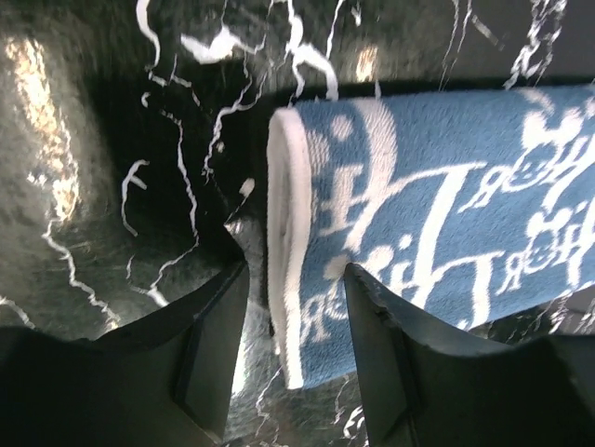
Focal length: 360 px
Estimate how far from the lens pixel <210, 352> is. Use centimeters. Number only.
9.4
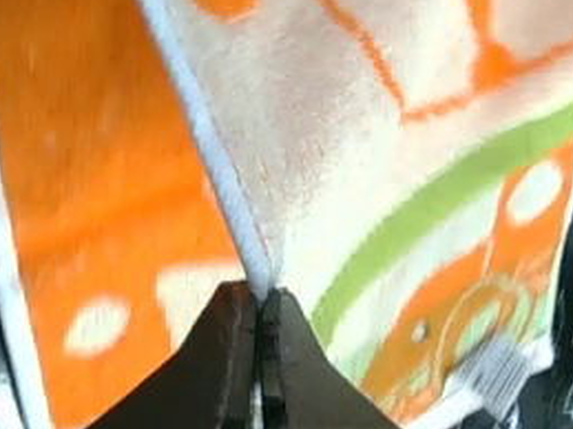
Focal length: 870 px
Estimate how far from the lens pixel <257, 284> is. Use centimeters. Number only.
13.6
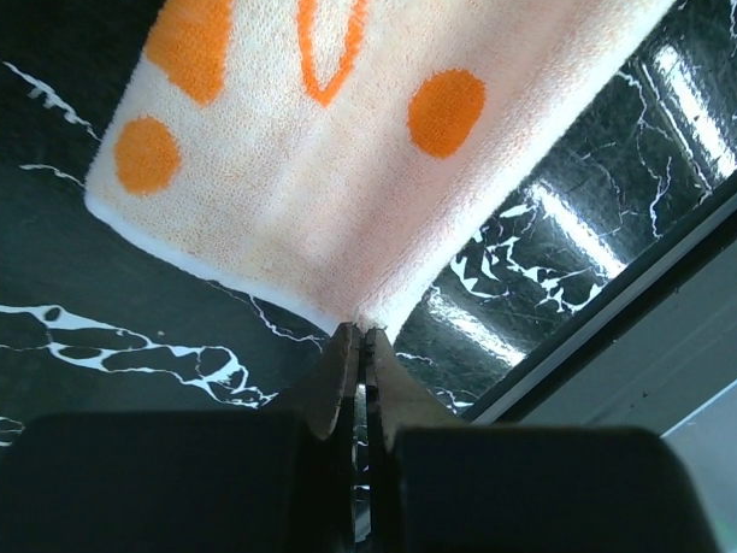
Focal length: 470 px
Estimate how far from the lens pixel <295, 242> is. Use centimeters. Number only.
15.1
